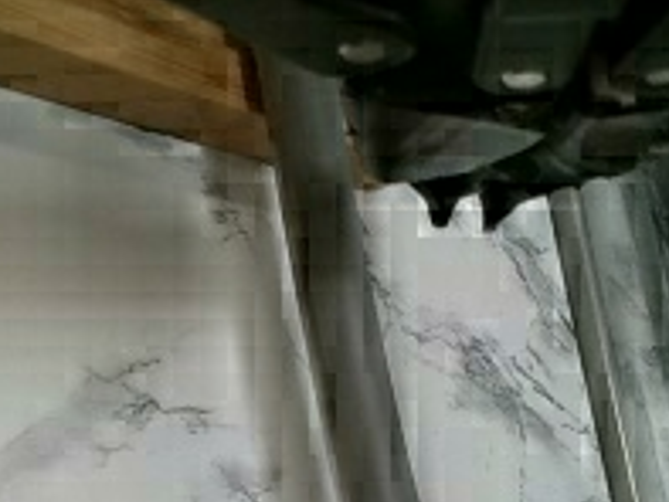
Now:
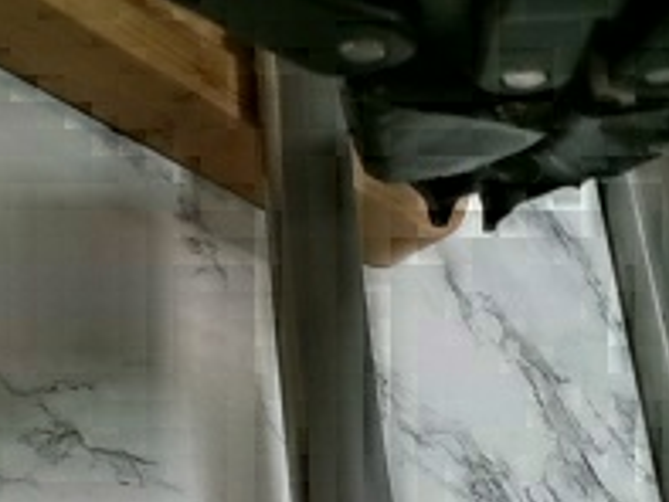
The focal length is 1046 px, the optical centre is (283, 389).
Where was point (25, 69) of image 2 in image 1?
[55, 95]
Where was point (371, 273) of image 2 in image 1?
[368, 196]
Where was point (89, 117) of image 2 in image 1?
[117, 121]
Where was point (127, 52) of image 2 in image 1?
[149, 80]
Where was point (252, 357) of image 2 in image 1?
[277, 302]
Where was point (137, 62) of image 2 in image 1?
[158, 85]
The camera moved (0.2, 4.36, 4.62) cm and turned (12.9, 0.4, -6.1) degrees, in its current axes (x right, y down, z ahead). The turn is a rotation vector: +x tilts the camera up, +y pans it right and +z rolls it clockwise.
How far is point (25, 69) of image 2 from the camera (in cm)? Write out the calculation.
In image 1: (55, 95)
Lens distortion: small
Without the rotation = (55, 95) rotated by (-12.9, -0.4, 6.1) degrees = (75, 315)
Shift in y = 315 − 69 = 246 px
Pixels from centre = 315 − 389 = -74 px
Depth = (focal length × move down − pixels from centre × move ahead) / shift = (1046 × 4.36 − (-74) × 4.62) / 246 = (4560.56 − (-341.88)) / 246 = 4902.44 / 246 = 19.9 cm
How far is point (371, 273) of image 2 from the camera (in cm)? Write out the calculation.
In image 1: (368, 196)
Lens distortion: small
Without the rotation = (368, 196) rotated by (-12.9, -0.4, 6.1) degrees = (367, 443)
Shift in y = 443 − 273 = 170 px
Pixels from centre = 443 − 389 = 54 px
Depth = (focal length × move down − pixels from centre × move ahead) / shift = (1046 × 4.36 − 54 × 4.62) / 170 = (4560.56 − 249.48) / 170 = 4311.08 / 170 = 25.4 cm
